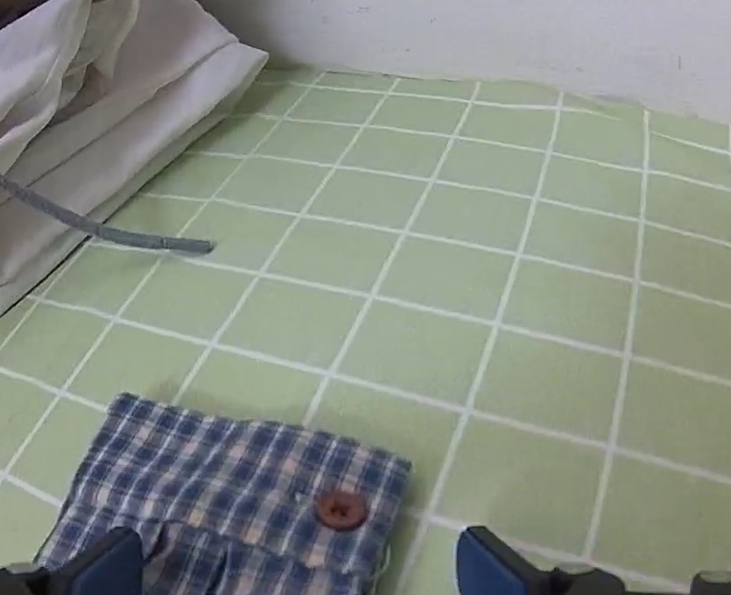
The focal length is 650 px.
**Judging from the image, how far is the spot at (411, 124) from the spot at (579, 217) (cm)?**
Approximately 10.5cm.

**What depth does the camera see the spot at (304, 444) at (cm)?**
Approximately 17.9cm.

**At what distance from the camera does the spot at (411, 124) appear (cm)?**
Approximately 32.2cm.

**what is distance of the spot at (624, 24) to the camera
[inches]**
Approximately 11.4in.

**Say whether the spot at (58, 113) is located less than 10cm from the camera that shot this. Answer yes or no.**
No.

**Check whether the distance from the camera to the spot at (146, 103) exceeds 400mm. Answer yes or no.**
No.

